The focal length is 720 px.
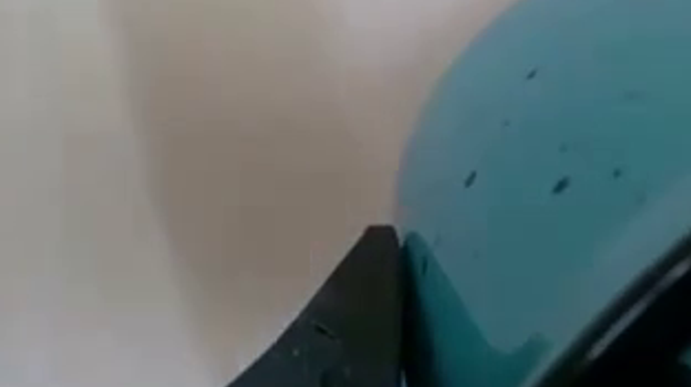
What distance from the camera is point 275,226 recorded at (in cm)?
17.2

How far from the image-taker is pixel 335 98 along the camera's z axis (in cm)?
16.9

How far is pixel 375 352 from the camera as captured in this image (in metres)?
0.07

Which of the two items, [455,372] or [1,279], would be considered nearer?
[455,372]

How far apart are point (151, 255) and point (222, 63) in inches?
1.90

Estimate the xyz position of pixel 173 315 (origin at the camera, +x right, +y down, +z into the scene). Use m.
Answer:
(-0.041, 0.029, 0.173)

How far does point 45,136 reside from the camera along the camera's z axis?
0.540ft

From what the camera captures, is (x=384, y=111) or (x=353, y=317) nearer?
(x=353, y=317)

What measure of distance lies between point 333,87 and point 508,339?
0.374ft

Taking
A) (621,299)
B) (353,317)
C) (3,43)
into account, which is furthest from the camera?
(3,43)

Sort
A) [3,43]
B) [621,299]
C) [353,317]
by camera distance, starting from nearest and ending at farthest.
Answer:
[621,299]
[353,317]
[3,43]

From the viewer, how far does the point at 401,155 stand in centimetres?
16.8

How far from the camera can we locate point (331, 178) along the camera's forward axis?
0.564 ft

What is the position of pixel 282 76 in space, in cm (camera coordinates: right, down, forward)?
(-1.5, -2.8, 16.7)

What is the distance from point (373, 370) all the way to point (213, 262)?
11.2cm

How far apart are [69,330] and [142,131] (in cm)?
5.0

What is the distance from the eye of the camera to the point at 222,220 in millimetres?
171

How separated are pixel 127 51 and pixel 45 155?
1.20 inches

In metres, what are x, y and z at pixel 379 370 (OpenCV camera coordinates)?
(0.003, 0.016, 0.065)

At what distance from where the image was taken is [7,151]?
0.16m

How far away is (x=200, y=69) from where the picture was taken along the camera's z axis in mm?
166

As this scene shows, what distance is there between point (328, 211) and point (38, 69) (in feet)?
0.24

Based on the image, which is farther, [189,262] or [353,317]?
[189,262]
